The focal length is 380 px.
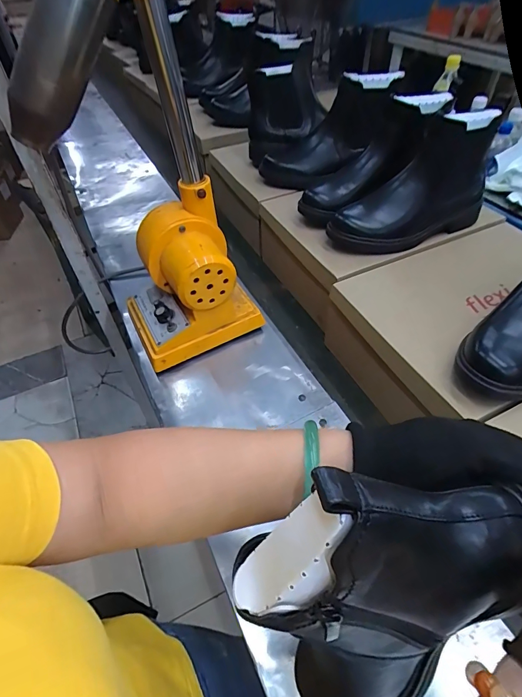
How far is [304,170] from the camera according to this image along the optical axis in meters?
0.726

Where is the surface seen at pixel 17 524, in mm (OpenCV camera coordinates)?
(-133, 96, 208)

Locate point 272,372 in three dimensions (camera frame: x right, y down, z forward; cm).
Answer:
(1.7, 3.6, 58.0)

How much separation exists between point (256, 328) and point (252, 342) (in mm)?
25

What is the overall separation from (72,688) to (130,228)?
0.878m

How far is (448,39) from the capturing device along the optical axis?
2.153m

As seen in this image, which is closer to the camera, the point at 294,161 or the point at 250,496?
the point at 250,496

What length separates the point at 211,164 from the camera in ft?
2.850

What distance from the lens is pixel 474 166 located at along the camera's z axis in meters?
0.549

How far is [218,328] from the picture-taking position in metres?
0.598

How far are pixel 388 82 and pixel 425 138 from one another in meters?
0.186

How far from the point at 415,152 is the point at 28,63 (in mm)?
511

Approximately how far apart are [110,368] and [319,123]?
126.3 centimetres

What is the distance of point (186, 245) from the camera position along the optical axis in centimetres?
53.7

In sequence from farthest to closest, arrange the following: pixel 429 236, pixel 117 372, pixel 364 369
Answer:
pixel 117 372
pixel 429 236
pixel 364 369

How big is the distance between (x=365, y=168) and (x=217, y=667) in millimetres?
716

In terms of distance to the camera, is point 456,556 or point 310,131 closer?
point 456,556

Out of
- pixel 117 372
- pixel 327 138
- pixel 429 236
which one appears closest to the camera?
pixel 429 236

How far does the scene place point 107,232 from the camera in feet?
2.902

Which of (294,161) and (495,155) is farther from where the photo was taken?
(495,155)

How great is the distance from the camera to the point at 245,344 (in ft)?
2.062

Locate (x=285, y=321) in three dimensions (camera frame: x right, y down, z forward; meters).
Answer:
(0.044, -0.047, 0.668)

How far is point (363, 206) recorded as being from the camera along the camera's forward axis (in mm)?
588
